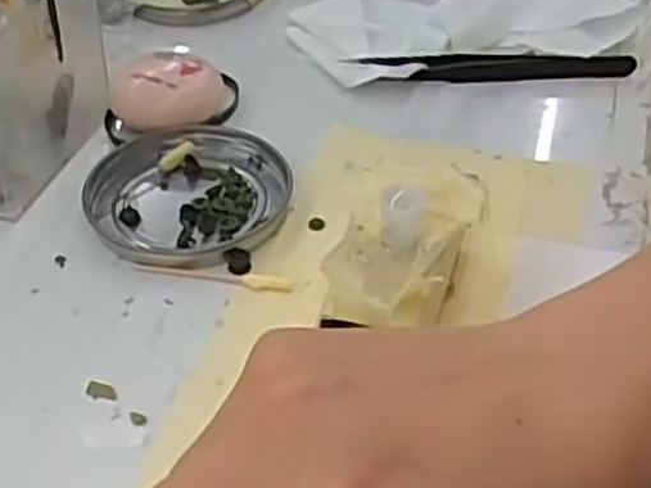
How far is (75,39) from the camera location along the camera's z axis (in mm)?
385

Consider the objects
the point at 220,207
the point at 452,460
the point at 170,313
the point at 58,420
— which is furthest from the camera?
the point at 220,207

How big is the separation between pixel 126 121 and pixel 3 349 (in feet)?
0.408

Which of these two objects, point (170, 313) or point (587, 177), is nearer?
point (170, 313)

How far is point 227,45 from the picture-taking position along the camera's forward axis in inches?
17.80

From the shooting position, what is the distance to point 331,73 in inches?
16.85

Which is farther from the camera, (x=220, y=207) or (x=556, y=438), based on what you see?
(x=220, y=207)

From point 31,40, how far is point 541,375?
0.793 feet

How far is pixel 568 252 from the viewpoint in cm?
34.0

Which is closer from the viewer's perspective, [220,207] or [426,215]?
[426,215]

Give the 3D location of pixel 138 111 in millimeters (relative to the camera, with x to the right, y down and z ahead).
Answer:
(-79, -56, 385)

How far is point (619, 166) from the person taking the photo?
37.4cm

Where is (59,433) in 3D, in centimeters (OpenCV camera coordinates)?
(-8.2, 5.8, 27.6)

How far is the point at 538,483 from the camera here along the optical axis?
6.60 inches

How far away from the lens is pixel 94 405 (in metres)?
0.285

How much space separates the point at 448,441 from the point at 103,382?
156 millimetres

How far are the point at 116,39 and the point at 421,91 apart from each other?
0.153m

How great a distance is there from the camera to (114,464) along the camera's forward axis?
0.268 meters

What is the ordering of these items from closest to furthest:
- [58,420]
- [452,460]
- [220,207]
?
[452,460], [58,420], [220,207]

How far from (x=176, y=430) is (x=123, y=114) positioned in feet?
0.530

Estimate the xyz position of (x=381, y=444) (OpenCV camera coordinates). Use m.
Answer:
(0.010, 0.036, 0.162)

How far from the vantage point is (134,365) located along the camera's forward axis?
298mm

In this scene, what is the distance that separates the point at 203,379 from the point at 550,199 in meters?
0.156
